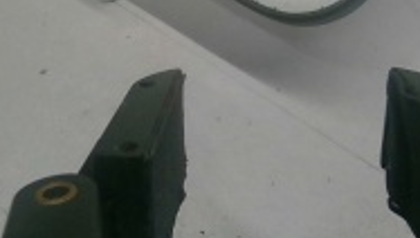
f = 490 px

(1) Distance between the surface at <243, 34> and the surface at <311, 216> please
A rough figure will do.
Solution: 9 cm
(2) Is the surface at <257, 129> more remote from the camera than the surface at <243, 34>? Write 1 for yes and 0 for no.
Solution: 0
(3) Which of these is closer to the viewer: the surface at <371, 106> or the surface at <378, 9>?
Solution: the surface at <371, 106>
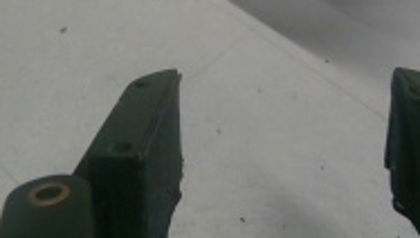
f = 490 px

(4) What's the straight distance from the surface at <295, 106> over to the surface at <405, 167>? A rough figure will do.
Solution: 7 cm
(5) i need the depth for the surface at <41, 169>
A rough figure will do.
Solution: 15 cm
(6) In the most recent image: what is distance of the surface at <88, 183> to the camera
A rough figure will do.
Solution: 7 cm
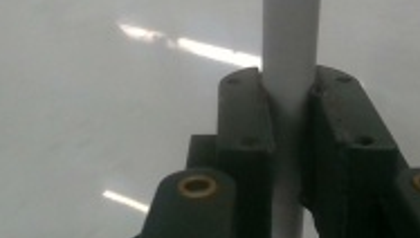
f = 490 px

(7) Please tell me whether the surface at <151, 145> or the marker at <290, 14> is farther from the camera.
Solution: the surface at <151, 145>
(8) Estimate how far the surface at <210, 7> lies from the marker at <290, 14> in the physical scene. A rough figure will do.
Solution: 8 cm
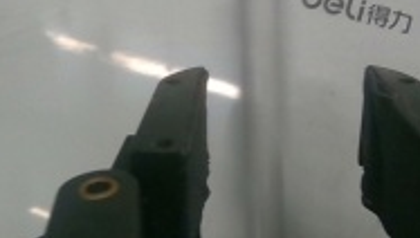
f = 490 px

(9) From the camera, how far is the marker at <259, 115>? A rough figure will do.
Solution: 13 cm
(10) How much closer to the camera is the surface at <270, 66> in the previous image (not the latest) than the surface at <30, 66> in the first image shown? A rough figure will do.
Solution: 11 cm
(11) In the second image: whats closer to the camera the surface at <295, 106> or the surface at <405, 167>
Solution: the surface at <405, 167>
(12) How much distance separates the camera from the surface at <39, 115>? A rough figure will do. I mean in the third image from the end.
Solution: 16 cm
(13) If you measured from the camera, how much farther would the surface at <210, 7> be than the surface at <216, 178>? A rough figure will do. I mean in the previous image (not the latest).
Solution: 9 cm
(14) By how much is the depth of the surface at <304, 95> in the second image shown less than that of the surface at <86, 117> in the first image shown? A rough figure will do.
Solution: 3 cm
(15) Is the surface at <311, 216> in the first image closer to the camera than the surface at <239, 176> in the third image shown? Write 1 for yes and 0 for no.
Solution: 0
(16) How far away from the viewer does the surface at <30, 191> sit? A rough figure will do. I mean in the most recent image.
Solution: 14 cm
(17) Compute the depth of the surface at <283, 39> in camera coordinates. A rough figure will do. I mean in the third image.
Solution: 9 cm
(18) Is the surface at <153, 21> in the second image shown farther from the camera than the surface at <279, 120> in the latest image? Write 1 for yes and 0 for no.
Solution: 1
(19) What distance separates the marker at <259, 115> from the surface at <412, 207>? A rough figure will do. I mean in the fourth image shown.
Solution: 6 cm
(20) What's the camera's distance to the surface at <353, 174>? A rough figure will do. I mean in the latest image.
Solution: 12 cm
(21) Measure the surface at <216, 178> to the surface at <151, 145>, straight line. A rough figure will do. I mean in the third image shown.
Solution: 10 cm
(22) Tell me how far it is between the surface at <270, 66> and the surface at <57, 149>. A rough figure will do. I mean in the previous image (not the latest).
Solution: 12 cm
